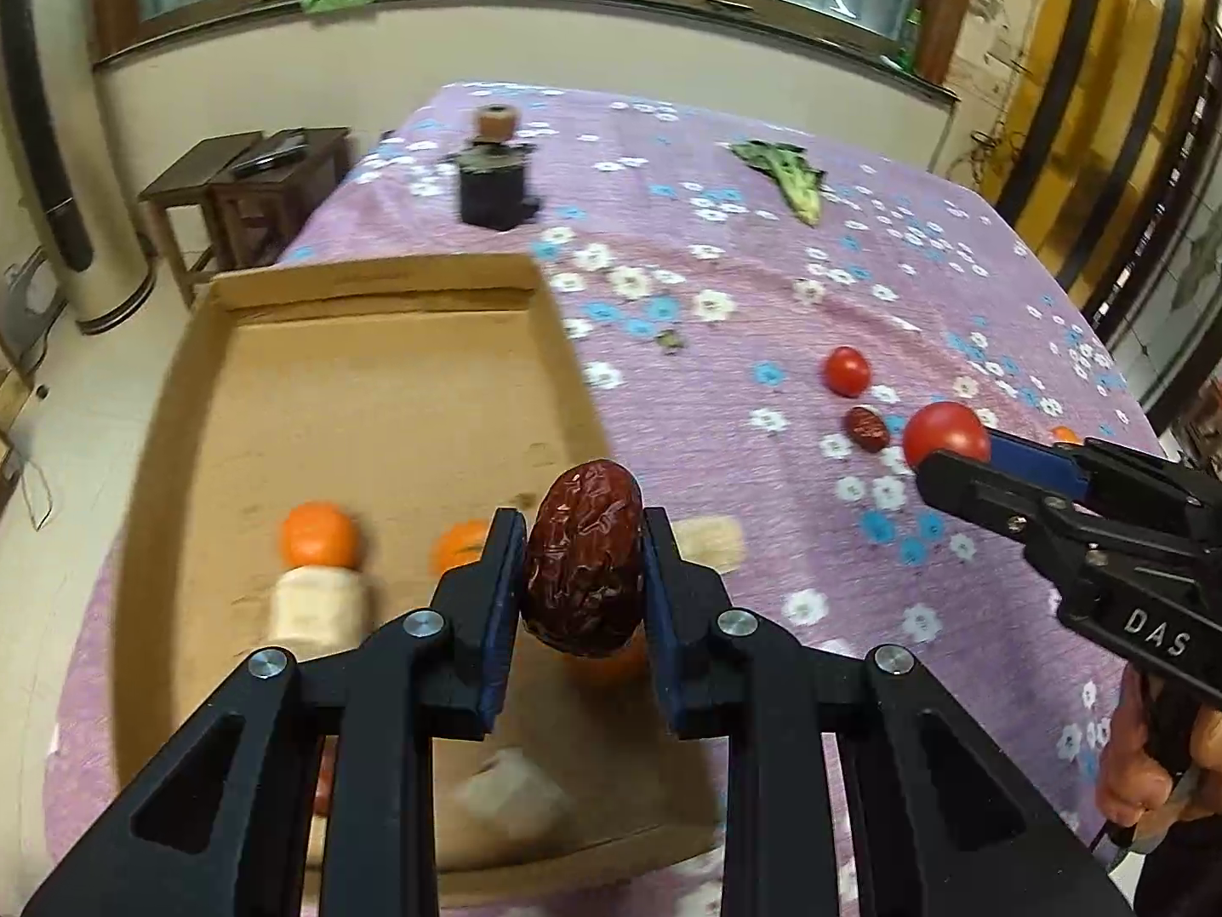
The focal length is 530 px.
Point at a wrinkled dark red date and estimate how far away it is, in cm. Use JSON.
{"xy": [584, 567], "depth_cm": 10.1}
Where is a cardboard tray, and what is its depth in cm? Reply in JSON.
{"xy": [179, 375], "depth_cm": 21.0}
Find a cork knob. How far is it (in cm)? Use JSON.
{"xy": [495, 123], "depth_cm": 34.8}
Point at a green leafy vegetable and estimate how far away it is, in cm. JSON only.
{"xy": [788, 188], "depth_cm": 48.6}
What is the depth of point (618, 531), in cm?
10.7
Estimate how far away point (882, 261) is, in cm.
44.0
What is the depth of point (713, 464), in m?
0.265
